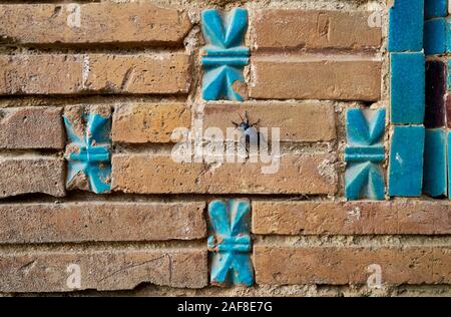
how far is the clay brick near (222, 175) from the insect near (249, 131) in real life
(Unit: millimetres) Leave out the unit.
Answer:
54
How much distance separates the camera from the dark maroon tile near (435, 94) (millimetres)? Leave out the unit.
Answer:
612
Would you mind estimating how wide the turquoise tile near (364, 154) is (millimetres)? Leave out the unit.
Answer:
42
Work out how long the clay brick near (222, 175) is. (Unit: millimetres) Leave out the unit.
Answer:
238
If you measured the longest edge of the dark maroon tile near (435, 94) and of the insect, which would be greater?
Answer:
dark maroon tile
